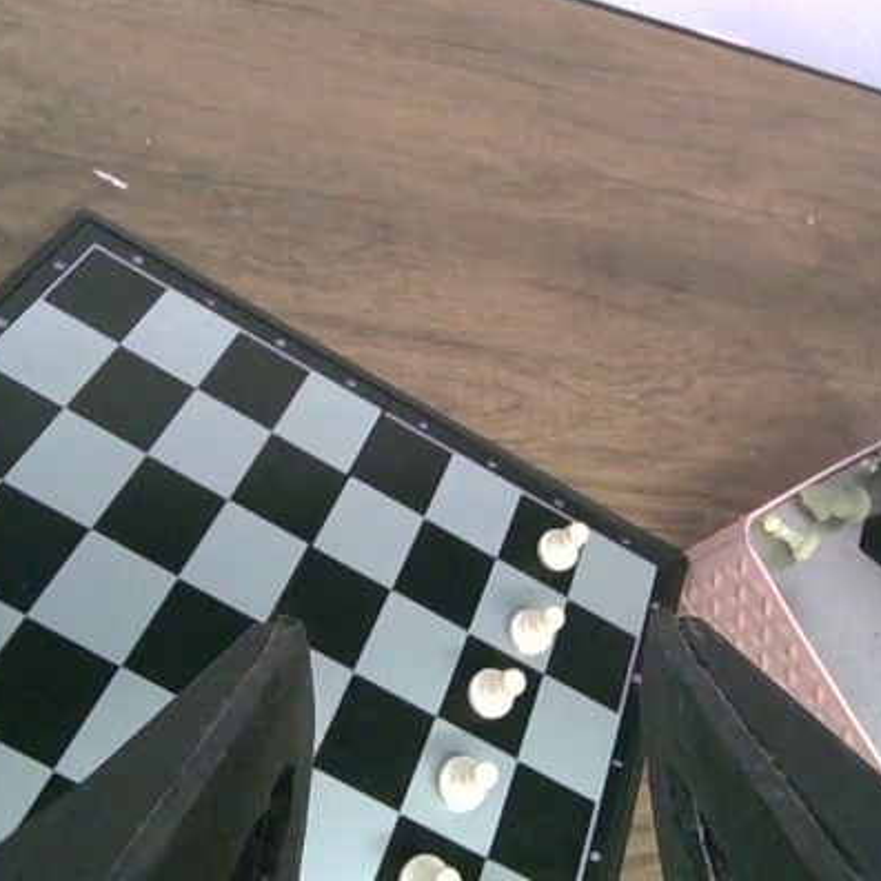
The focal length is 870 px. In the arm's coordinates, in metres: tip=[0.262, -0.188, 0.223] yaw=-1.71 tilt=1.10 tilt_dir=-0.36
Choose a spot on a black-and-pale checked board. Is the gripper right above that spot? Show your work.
Black-and-pale checked board: pixel (123, 471)
Going straight down, the gripper lands at: (207, 854)
Error right in the picture ≈ -0.047 m
Error up in the picture ≈ 0.111 m
Picture right, in the arm's axes = (cos(yaw), sin(yaw)) = (cos(-1.71), sin(-1.71)) = (-0.139, -0.990)
Picture up, in the arm's axes = (-sin(yaw), cos(yaw)) = (0.990, -0.139)
Move = error right * picture right + error up * picture up = -0.047 * (-0.139, -0.990) + 0.111 * (0.990, -0.139) = (0.116, 0.031) m
Target = tip + move = (0.262, -0.188) + (0.116, 0.031) = (0.378, -0.157) m
Distance to move = sqrt(0.116^2 + 0.031^2) = 0.120 m
Lined up (within 0.02 m)? 0.120 >= 0.02, so no
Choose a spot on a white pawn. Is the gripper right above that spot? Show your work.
White pawn: pixel (462, 782)
Going straight down, the gripper lands at: (207, 854)
Error right in the picture ≈ 0.075 m
Error up in the picture ≈ 0.023 m
Picture right, in the arm's axes = (cos(yaw), sin(yaw)) = (cos(-1.71), sin(-1.71)) = (-0.139, -0.990)
Picture up, in the arm's axes = (-sin(yaw), cos(yaw)) = (0.990, -0.139)
Move = error right * picture right + error up * picture up = 0.075 * (-0.139, -0.990) + 0.023 * (0.990, -0.139) = (0.012, -0.077) m
Target = tip + move = (0.262, -0.188) + (0.012, -0.077) = (0.274, -0.265) m
Distance to move = sqrt(0.012^2 + (-0.077)^2) = 0.078 m
Lined up (within 0.02 m)? 0.078 >= 0.02, so no
